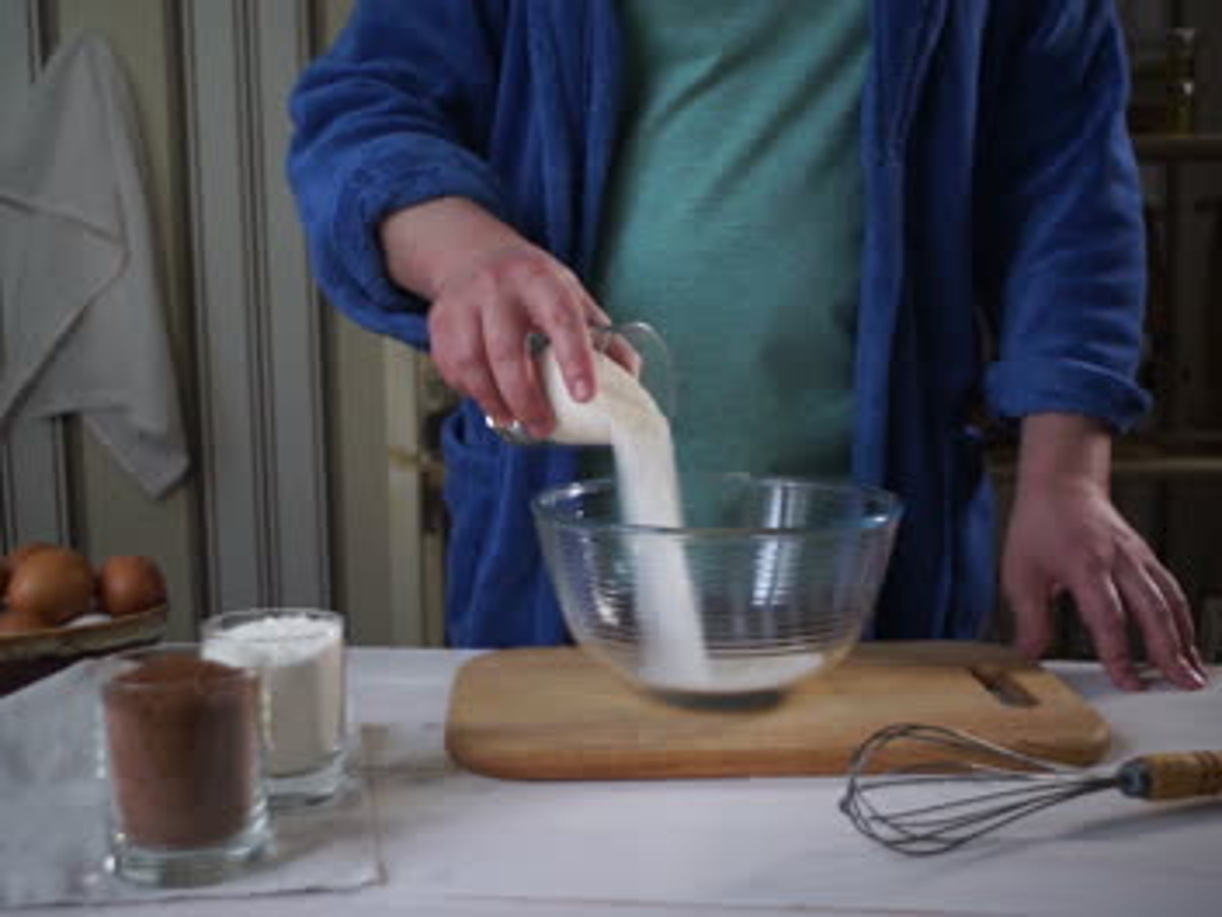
> Estimate depth: the glass mixing bowl near (x=720, y=578). (Unit: inches)
39.0 inches
> Has the glass jar with cocoa powder near (x=182, y=765) got more than 60 inches of space between it and the camera?
no
> Depth estimate for the wire whisk, please. (Unit: inches)
36.8 inches
> Which one is farther, camera-wise: the spot at pixel (x=932, y=755) or the wooden bowl of eggs near (x=19, y=620)?
the wooden bowl of eggs near (x=19, y=620)
> Out of the spot at pixel (x=324, y=710) and the spot at pixel (x=737, y=290), which is closer in?
the spot at pixel (x=324, y=710)
> What distance is there between the glass mixing bowl near (x=720, y=578) and the glass jar with cocoa powder near (x=182, y=765)? (Unit: inches)
12.0 inches
> Range to the spot at pixel (x=914, y=57)? (Unit: inches)
49.6 inches
